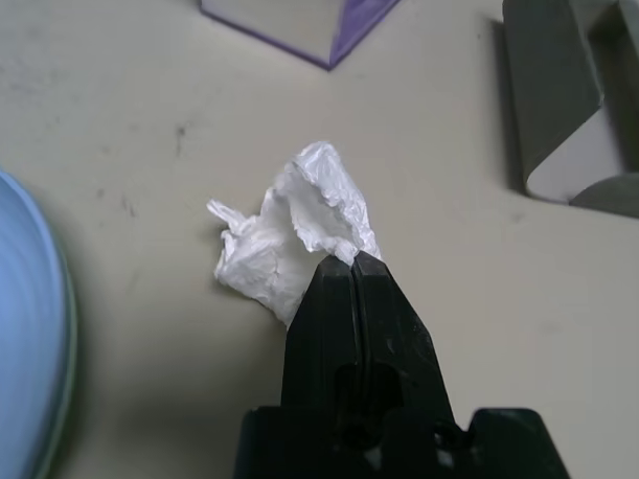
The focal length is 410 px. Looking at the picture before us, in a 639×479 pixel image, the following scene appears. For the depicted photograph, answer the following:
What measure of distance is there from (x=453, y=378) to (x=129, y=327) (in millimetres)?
122

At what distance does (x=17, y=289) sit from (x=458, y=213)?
179mm

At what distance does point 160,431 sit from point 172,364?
22 mm

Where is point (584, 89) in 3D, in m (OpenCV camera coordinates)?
(0.109, -0.062, 0.169)

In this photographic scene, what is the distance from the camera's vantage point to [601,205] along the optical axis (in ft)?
0.649

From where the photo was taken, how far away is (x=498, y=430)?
0.060 m

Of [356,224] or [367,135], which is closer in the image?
[356,224]

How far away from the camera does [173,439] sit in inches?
5.26

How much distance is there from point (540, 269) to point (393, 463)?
0.154m

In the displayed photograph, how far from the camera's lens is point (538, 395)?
0.151 metres

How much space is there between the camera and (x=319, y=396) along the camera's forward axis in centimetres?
7.4

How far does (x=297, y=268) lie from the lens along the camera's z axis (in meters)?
0.138

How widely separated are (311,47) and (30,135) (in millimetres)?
152

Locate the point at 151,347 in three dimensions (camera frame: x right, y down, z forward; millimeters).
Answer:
(-61, 39, 149)

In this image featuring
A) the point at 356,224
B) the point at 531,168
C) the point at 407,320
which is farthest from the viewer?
the point at 531,168

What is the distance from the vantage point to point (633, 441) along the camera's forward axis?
0.477 feet

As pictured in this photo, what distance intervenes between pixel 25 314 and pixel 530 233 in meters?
0.205

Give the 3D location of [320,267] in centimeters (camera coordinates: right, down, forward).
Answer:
(0.0, 0.7, 11.1)

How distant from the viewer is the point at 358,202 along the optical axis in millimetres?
134

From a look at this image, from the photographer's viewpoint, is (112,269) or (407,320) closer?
(407,320)

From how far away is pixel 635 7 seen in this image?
256 millimetres

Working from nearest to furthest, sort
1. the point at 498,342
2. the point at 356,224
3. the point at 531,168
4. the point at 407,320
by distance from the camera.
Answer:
the point at 407,320
the point at 356,224
the point at 498,342
the point at 531,168
